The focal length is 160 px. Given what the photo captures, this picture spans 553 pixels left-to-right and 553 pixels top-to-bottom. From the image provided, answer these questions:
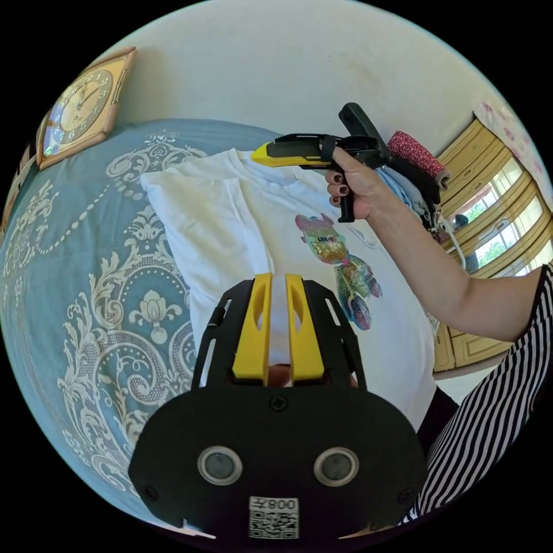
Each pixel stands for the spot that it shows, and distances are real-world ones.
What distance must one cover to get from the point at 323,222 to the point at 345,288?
149mm

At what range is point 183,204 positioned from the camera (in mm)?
198

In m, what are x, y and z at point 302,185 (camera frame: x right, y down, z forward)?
(0.055, -0.232, 0.347)

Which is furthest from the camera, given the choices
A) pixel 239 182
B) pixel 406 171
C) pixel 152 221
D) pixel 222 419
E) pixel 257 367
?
pixel 406 171

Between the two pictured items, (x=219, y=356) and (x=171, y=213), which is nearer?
(x=219, y=356)

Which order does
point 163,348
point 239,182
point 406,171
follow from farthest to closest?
point 406,171 → point 239,182 → point 163,348

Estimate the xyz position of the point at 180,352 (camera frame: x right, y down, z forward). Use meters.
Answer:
(-0.103, 0.073, 0.139)

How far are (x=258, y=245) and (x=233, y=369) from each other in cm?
18.5

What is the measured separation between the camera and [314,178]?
38.8 cm

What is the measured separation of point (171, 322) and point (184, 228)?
0.397ft

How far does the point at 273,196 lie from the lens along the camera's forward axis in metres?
0.288

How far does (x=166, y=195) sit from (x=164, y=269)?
0.123m

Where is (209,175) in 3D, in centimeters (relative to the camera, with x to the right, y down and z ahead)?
(-12.7, -19.3, 24.2)

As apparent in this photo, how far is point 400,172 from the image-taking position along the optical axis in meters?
0.528

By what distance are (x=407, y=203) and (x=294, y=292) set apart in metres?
0.805

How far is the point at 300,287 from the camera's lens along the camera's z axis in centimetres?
10.7

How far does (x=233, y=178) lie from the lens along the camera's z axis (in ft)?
0.864

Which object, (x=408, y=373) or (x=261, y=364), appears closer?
(x=261, y=364)

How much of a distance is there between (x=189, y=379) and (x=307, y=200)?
37.9 centimetres

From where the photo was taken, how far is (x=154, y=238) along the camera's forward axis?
0.168 meters

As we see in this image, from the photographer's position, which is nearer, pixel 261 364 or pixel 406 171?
pixel 261 364

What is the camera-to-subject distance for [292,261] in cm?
24.7

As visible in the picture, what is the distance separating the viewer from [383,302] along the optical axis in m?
0.313
